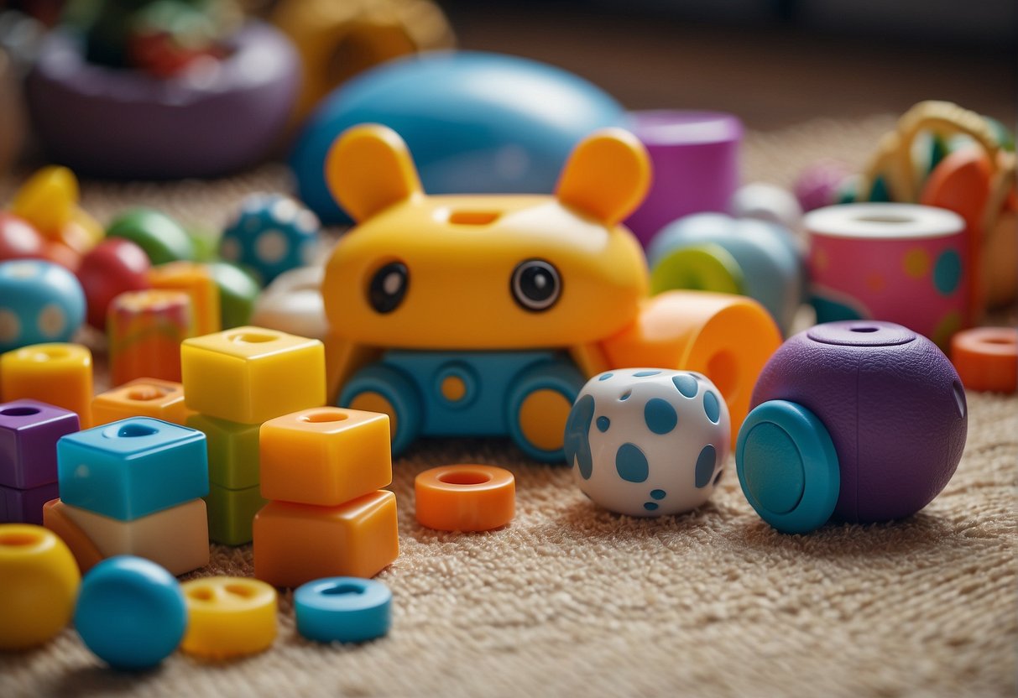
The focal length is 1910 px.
Does the width of the orange plastic piece at (702, 342) exceed 4 centimeters? (Y/N)
=> Y
How much jaw opening does the purple ball toy at (850, 426) require?
=> 8.8 centimeters
Depth to the purple ball toy at (850, 426), please.
=> 70.0 centimeters
What is the real-world size of the purple bowl at (164, 109) at its longest?
=> 18.0 centimeters
Before I go further, how long is the blurred background toy at (458, 124)?
=> 19.3 centimeters
the depth at the purple bowl at (164, 109)?
=> 130.5 centimeters
